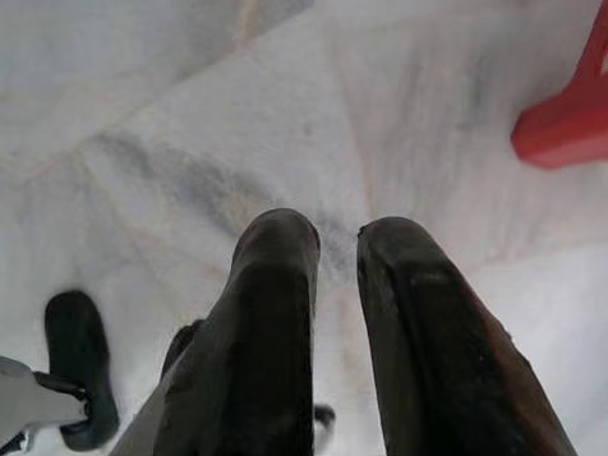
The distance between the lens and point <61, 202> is 66.5 cm.
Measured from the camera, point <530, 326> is 65.1 cm away.
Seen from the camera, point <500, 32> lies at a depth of 63.2 cm.
